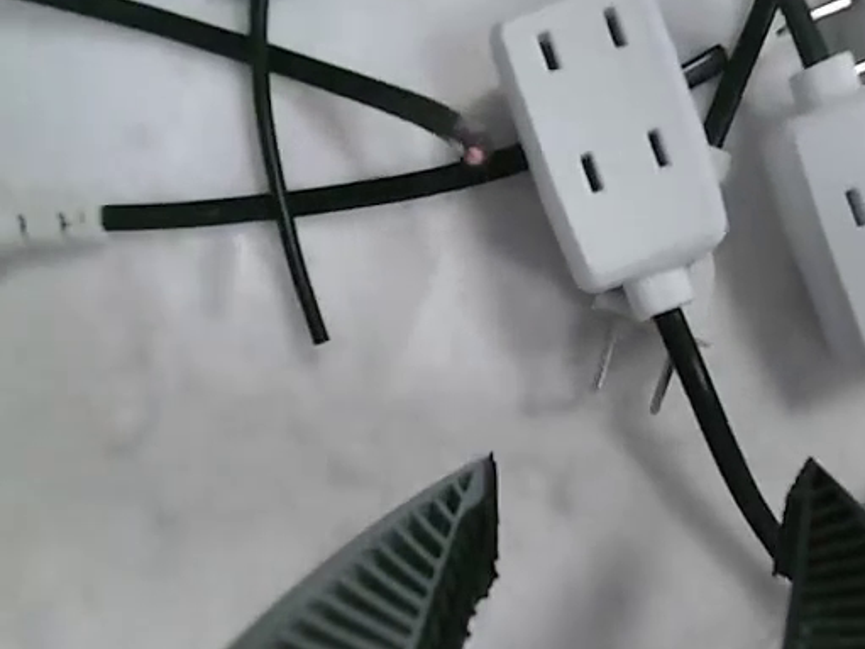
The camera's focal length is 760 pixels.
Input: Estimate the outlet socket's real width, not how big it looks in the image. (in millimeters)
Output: about 30 mm
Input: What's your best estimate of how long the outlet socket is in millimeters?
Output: about 50 mm
